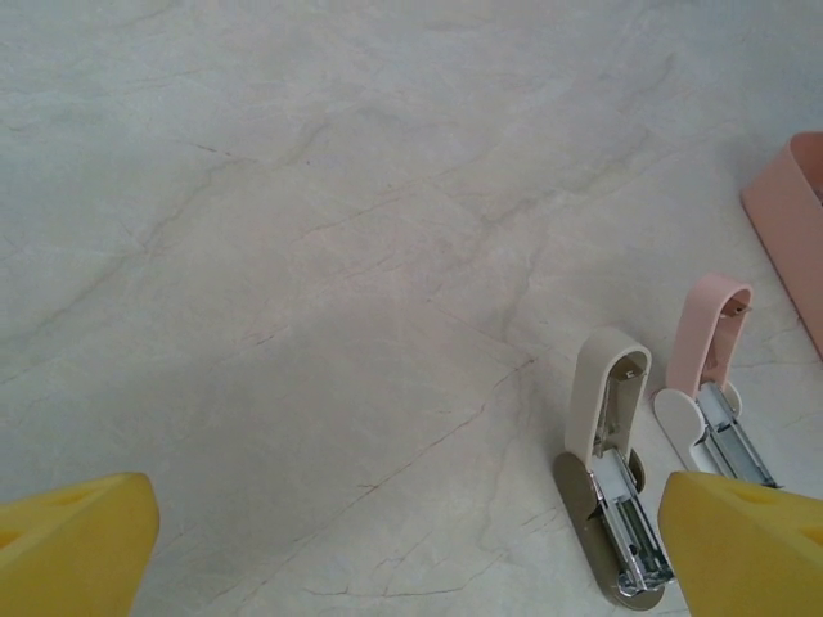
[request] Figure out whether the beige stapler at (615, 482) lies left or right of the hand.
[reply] right
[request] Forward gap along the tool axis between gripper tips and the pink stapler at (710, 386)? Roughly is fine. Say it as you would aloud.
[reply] one hundred twenty-five millimetres
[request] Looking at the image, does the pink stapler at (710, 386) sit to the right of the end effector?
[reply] yep
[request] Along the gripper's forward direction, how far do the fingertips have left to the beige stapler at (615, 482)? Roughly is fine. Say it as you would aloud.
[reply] eighty-five millimetres
